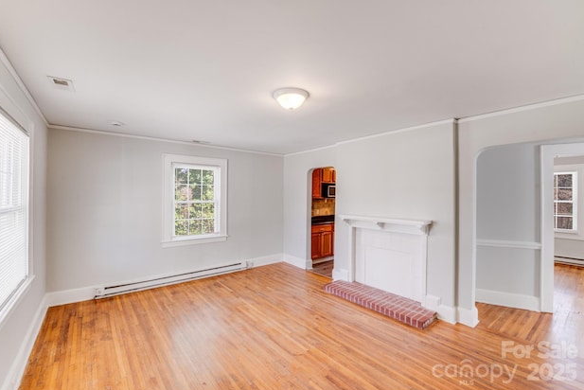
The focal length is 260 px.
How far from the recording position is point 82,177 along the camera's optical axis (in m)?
3.88

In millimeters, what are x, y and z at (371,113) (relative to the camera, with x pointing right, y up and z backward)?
(921, 945, -3020)

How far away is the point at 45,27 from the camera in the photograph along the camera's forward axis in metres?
1.54

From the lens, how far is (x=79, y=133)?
3.86 m

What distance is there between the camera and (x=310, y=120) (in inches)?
132

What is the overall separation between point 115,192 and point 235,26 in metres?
3.68

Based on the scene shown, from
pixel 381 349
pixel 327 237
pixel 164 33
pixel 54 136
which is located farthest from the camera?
pixel 327 237

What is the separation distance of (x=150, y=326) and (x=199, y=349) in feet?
2.87

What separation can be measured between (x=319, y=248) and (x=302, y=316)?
2.66 meters

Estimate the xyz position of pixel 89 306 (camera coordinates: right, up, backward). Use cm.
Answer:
(-279, -154, -368)

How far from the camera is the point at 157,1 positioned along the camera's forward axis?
1.30 metres

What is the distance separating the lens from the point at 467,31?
4.90 feet

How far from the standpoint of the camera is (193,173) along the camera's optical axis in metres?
4.95

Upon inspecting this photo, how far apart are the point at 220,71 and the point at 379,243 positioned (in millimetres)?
3249

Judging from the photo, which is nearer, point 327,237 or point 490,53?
point 490,53

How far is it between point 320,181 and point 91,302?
4622 mm

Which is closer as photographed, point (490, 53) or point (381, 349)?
point (490, 53)

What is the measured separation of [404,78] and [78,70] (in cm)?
258

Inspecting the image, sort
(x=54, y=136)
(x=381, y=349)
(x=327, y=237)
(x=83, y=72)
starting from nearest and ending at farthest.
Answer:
1. (x=83, y=72)
2. (x=381, y=349)
3. (x=54, y=136)
4. (x=327, y=237)

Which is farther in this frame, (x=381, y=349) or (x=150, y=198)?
(x=150, y=198)

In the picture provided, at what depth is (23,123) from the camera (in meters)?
2.40

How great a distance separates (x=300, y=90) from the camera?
7.74ft

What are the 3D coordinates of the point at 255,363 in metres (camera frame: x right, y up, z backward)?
(-0.34, -1.54, -2.42)
